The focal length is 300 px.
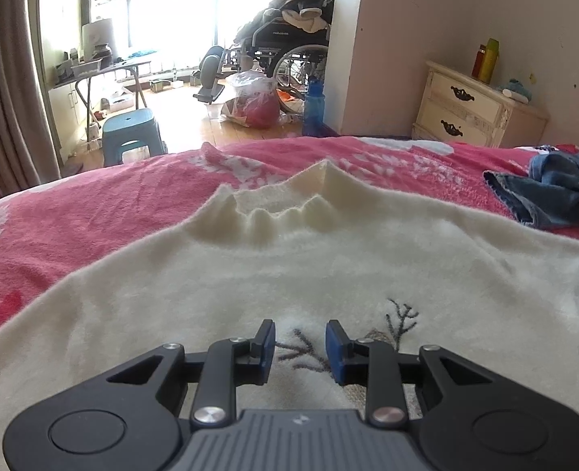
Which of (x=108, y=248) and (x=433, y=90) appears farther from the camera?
(x=433, y=90)

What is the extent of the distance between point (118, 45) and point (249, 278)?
1.889 m

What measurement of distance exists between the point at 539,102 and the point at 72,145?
8.344 feet

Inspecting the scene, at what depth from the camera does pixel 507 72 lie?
3.521ft

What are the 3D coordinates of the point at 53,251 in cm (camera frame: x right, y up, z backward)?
(-23.6, -1.1, -23.5)

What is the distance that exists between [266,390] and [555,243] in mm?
398

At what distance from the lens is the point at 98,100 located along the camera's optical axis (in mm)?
1801

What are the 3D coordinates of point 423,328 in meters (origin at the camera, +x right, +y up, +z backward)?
(0.094, -0.065, -0.192)

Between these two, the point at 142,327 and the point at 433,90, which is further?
the point at 433,90

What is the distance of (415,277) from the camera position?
0.229m

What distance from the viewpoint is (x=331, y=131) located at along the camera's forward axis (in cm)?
150.3

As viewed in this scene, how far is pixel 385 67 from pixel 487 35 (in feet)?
2.227

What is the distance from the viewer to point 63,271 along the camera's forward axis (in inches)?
8.55

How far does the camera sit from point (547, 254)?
0.270m

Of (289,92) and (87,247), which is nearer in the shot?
(87,247)

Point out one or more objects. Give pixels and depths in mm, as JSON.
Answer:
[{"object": "pink bed", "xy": [94, 220], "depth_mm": 271}, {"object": "cream sweater", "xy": [337, 270], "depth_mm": 230}]

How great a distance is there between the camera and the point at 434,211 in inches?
11.54

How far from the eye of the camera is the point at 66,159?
136.5 cm
